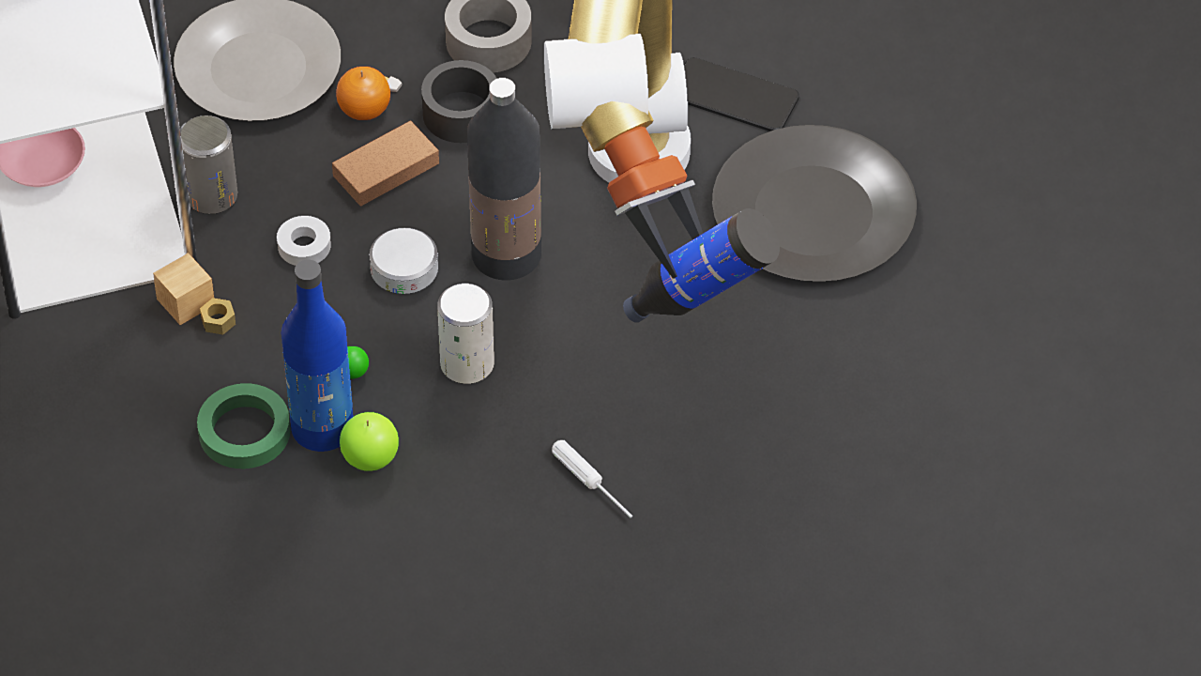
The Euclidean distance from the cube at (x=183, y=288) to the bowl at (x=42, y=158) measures 0.3 m.
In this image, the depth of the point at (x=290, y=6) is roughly 4.8 m.
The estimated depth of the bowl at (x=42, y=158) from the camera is 4.6 m.
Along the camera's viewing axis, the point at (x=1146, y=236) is 4.6 m out.
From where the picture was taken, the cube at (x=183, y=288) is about 4.5 m away.
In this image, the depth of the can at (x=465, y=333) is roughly 4.3 m.
